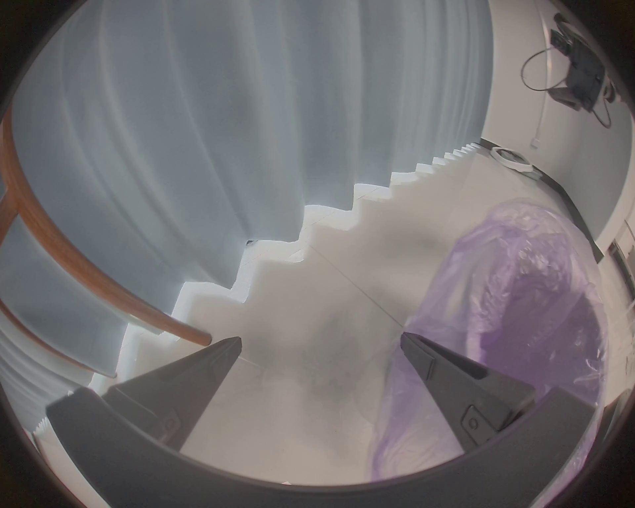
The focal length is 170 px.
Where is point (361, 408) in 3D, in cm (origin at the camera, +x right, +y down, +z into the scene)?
(6.9, 24.0, 20.7)

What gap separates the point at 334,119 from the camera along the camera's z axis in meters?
0.30

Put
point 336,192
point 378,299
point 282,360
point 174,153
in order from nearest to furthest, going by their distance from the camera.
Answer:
point 174,153 < point 282,360 < point 378,299 < point 336,192

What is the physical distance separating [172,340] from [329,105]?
617 mm

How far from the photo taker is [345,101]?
271 mm

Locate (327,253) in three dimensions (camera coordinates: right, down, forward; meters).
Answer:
(0.026, -0.003, 0.417)

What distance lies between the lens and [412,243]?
1.375 ft

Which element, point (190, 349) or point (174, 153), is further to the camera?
point (190, 349)

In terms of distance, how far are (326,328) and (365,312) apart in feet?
0.26

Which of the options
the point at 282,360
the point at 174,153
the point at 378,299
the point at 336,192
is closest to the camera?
the point at 174,153

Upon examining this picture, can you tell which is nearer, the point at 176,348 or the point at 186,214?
the point at 186,214

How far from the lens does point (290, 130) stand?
0.28m

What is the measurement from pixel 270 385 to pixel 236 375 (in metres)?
0.07

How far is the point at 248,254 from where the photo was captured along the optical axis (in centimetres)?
43.9

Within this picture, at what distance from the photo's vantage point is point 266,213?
13.67 inches

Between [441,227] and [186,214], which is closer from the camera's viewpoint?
[186,214]

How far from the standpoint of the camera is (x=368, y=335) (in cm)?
28.4

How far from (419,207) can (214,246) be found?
1.944 ft

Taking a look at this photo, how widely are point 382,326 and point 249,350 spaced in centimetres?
25.0

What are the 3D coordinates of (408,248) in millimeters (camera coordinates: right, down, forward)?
(233, -15, 408)

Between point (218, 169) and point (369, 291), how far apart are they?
1.234ft

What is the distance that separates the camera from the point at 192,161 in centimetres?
20.9

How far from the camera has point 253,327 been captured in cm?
31.1
